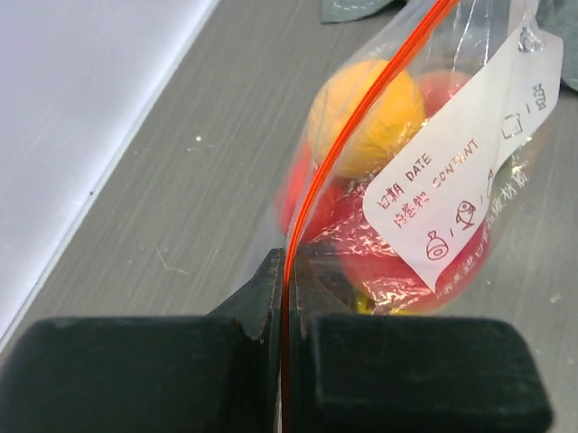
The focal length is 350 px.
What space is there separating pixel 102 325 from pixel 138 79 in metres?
0.577

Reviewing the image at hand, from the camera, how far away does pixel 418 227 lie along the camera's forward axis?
0.150 metres

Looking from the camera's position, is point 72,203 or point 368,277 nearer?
point 368,277

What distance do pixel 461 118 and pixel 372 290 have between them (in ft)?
0.271

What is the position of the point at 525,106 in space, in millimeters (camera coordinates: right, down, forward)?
(106, -50, 157)

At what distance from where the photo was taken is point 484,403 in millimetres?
30

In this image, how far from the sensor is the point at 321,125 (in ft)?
0.570

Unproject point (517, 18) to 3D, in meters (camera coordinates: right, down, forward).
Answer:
(0.102, -0.089, 0.157)

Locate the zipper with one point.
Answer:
(361, 108)

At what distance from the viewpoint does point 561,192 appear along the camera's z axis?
1.061 ft

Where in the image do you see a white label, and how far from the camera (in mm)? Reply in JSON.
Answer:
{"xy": [452, 172], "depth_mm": 148}

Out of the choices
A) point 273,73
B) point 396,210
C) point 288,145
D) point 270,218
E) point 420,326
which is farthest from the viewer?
point 273,73

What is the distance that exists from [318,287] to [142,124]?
49.1cm

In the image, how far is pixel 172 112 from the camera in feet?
1.646

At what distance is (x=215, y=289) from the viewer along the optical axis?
1.248 ft

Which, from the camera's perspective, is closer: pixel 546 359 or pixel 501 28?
pixel 501 28

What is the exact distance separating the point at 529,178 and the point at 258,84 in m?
0.338

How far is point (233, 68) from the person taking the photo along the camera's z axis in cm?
50.3

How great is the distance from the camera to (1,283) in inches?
17.31
